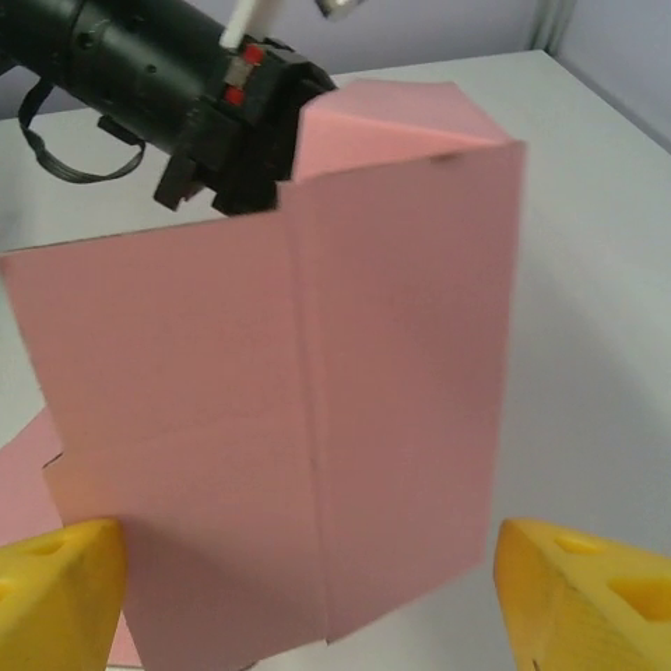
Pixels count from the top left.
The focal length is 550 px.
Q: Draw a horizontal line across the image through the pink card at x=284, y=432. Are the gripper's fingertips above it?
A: no
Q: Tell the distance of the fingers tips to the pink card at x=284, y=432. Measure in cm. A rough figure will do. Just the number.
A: 2
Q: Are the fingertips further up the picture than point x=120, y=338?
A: no
